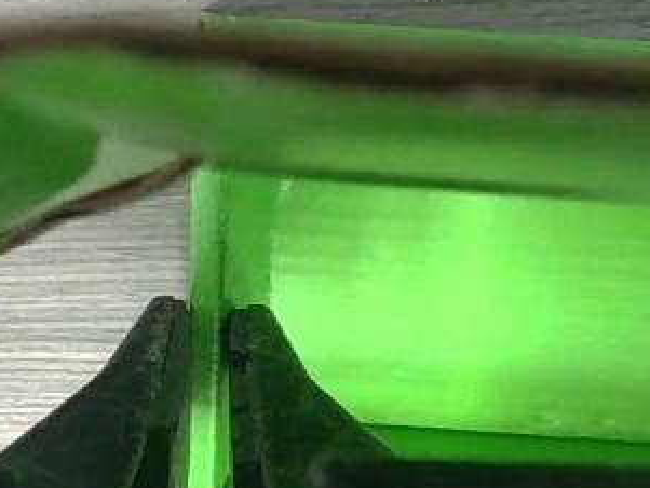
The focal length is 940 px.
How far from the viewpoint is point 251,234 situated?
156 millimetres

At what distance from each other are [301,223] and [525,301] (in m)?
0.041

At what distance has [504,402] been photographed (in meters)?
0.176

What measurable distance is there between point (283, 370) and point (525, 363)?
7.3 centimetres

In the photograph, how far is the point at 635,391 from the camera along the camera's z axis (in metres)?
0.176

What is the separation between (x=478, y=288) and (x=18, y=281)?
8.1 cm

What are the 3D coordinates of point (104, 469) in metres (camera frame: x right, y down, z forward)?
(-0.019, 0.019, 0.079)

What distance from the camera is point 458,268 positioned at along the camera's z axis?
162mm

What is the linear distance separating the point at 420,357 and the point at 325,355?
17mm

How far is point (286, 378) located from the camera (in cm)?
10.8

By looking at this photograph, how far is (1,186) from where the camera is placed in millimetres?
139

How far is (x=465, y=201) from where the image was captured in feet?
0.512

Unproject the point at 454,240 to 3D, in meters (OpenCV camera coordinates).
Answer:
(0.021, -0.001, 0.159)

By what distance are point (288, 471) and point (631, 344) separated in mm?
106

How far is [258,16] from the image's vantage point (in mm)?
140

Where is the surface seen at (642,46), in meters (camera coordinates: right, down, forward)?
(0.047, -0.030, 0.144)

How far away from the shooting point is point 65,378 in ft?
0.572
